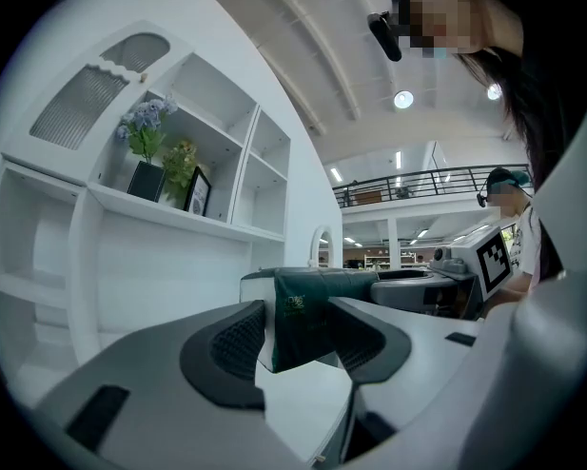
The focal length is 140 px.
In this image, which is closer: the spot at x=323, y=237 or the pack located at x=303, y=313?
the pack located at x=303, y=313

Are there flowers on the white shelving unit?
Yes, there are.

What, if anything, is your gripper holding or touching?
You have a dark green and white pack between your gripper's jaws.

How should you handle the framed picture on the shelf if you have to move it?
Grip it gently by the frame and keep it upright so that any glass doesn't crack.

